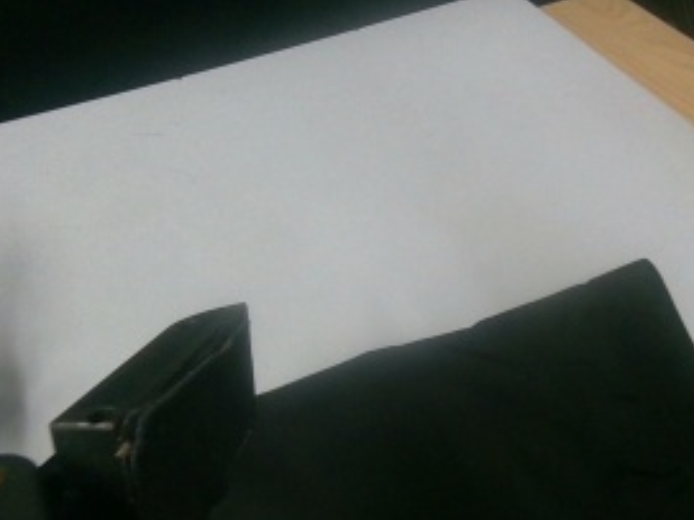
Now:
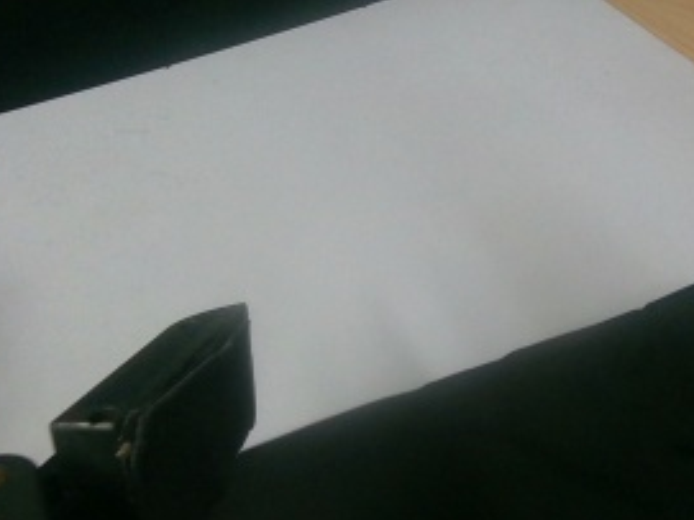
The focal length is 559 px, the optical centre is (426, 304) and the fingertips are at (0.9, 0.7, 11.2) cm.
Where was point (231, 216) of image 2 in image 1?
[239, 209]
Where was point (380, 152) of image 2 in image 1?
[369, 157]
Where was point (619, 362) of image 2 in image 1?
[564, 327]
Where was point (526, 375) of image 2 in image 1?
[488, 338]
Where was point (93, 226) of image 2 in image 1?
[118, 215]
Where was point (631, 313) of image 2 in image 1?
[574, 288]
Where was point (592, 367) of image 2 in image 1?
[542, 331]
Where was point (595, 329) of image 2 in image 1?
[545, 300]
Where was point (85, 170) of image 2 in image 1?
[109, 167]
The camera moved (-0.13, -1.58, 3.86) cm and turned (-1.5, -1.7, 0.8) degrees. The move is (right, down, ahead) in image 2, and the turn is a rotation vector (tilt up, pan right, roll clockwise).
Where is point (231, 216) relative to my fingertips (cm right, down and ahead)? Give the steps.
Match in image 1: (239, 209)
Lens distortion: small
With the camera's turn undone = (239, 209) rotated by (1.5, 1.7, -0.8) degrees = (255, 197)
Shift in x = 255 − 231 = 24 px
Pixels from centre = 255 − 426 = -171 px
Depth = (focal length × move right − pixels from centre × move ahead) / shift = (559 × (-0.13) − (-171) × 3.86) / 24 = (-72.67 − (-660.06)) / 24 = 587.39 / 24 = 24.5 cm
Right of the camera = (x − centre x) × depth / focal length = (231 − 426) × 24.5 / 559 = -8.5 cm
Down from the camera = (y − centre y) × depth / focal length = (216 − 304) × 24.5 / 559 = -3.9 cm
Offset = (right, down, depth) − fingertips = (-8.5, -3.9, 24.5) − (0.9, 0.7, 11.2) = (-9.4, -4.6, 13.3) cm
Between the fingers? no
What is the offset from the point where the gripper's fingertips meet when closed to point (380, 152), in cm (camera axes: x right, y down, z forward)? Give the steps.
Match in image 1: (369, 157)
Lens distortion: small, but the parallax is too slight for a reliable depth
Depth by eye ≈ 26.2 cm
Right of the camera = (x − centre x) × depth / focal length = (380 − 426) × 26.2 / 559 = -2.2 cm
Down from the camera = (y − centre y) × depth / focal length = (152 − 304) × 26.2 / 559 = -7.1 cm
Offset = (right, down, depth) − fingertips = (-2.2, -7.1, 26.2) − (0.9, 0.7, 11.2) = (-3.1, -7.8, 15.0) cm
Between the fingers? no
